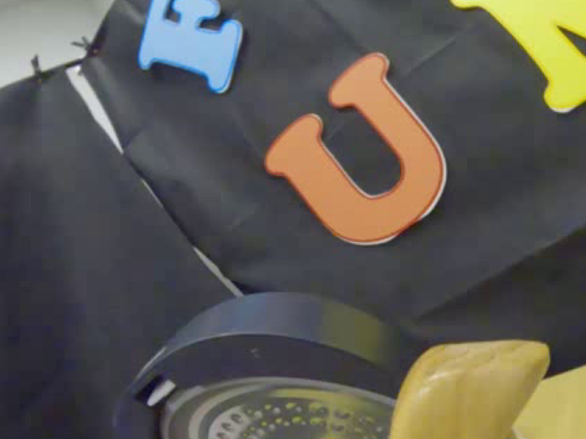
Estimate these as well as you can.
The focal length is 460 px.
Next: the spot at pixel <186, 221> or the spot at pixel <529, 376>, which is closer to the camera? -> The spot at pixel <529, 376> is in front.
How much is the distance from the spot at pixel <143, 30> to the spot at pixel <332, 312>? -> I'd say 101.6 centimeters.
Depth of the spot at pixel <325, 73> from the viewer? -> Maybe 74.1 centimeters.
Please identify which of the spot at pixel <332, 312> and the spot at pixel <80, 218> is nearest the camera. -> Looks like the spot at pixel <332, 312>.
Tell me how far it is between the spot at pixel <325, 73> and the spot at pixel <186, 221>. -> Around 46.9 centimeters.
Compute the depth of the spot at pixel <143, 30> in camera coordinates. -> Approximately 94.0 centimeters.
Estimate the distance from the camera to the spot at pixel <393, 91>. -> Its depth is about 68.0 centimeters.
